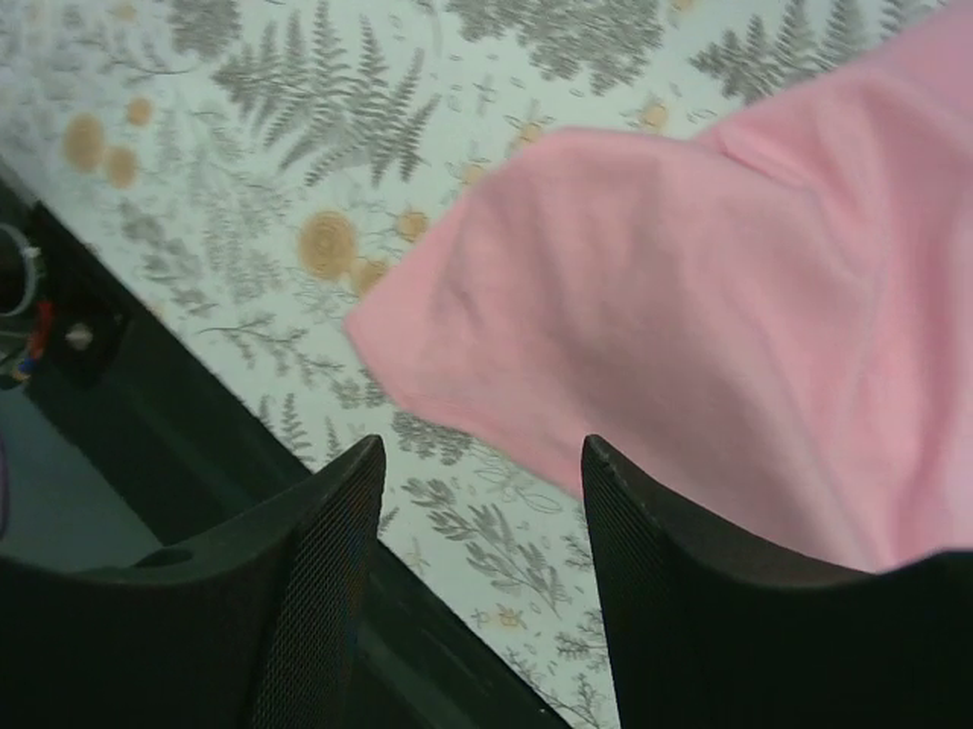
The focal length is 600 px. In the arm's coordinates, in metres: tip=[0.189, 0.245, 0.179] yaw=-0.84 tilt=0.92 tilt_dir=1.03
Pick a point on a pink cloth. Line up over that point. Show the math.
Pink cloth: pixel (738, 302)
Where the gripper would land: (597, 408)
Offset right in the image ≈ 0.063 m
Offset up in the image ≈ 0.047 m
Image right, in the arm's axes = (cos(yaw), sin(yaw)) = (cos(-0.84), sin(-0.84)) = (0.667, -0.745)
Image up, in the arm's axes = (-sin(yaw), cos(yaw)) = (0.745, 0.667)
Move = offset right × image right + offset up × image up = 0.063 × (0.667, -0.745) + 0.047 × (0.745, 0.667) = (0.077, -0.016) m
Target = tip + move = (0.189, 0.245) + (0.077, -0.016) = (0.266, 0.229) m
Distance to move = √(0.077² + (-0.016)²) = 0.079 m
Already lined up (within 0.02 m)? 0.079 ≥ 0.02, so no
